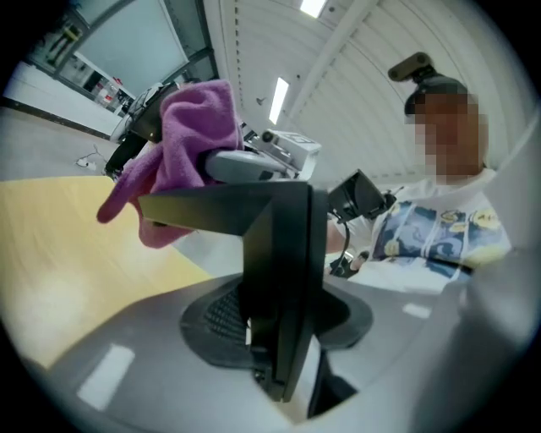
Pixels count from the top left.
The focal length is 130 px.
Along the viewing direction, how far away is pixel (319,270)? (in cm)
6.7

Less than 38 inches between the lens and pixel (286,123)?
No

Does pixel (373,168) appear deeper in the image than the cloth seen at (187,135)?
Yes

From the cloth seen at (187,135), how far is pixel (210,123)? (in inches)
0.8

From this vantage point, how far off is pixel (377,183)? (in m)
1.730

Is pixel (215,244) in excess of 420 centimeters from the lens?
No

